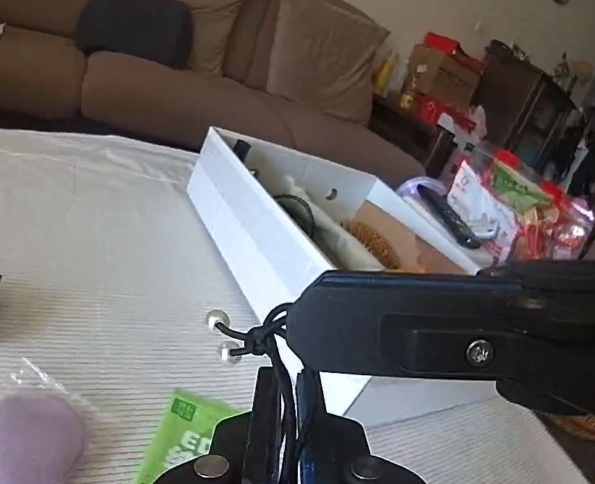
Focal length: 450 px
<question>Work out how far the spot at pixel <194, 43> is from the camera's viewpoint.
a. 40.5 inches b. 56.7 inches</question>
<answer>b</answer>
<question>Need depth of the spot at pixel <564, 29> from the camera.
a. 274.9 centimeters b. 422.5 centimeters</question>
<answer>a</answer>
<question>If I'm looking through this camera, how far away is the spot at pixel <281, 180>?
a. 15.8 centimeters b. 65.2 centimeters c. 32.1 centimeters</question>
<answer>b</answer>
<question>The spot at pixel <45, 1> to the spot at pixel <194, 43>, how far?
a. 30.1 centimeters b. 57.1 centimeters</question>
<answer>b</answer>
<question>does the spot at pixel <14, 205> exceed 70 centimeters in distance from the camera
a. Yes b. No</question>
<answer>b</answer>
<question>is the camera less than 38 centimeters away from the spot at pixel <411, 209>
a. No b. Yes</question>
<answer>a</answer>
